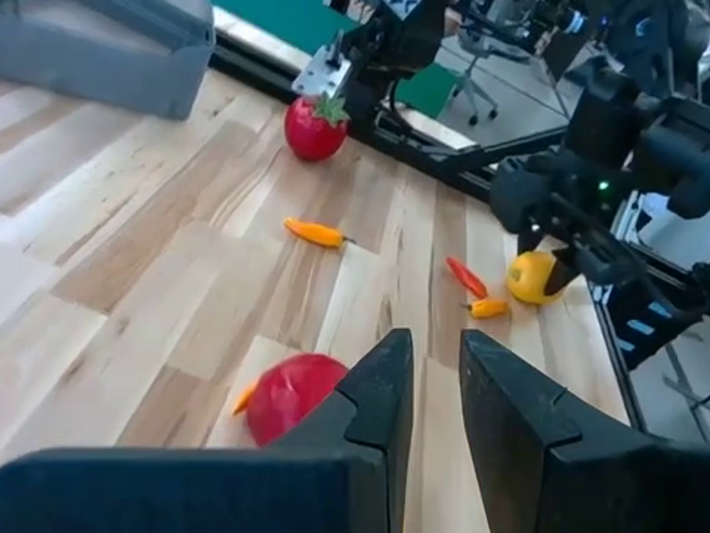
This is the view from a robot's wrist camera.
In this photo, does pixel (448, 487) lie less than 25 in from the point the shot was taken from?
Yes.

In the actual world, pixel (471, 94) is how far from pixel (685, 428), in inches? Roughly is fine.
98 in.

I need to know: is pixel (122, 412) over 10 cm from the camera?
Yes.

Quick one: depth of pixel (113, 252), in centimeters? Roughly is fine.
35 cm.

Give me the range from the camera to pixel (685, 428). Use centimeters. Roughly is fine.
184 cm.

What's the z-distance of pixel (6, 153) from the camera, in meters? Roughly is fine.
0.38 m.

